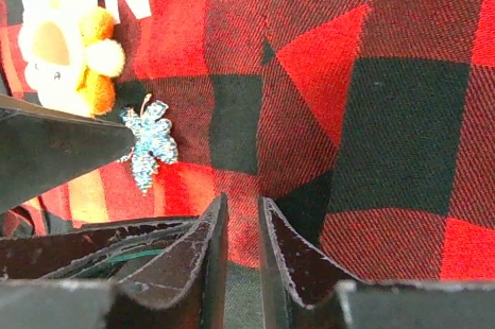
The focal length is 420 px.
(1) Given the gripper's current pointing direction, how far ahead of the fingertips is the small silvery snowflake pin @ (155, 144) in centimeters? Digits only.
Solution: 3.2
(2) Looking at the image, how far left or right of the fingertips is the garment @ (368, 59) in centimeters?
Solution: 3.1 to the right
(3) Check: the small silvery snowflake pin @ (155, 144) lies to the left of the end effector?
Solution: Yes.
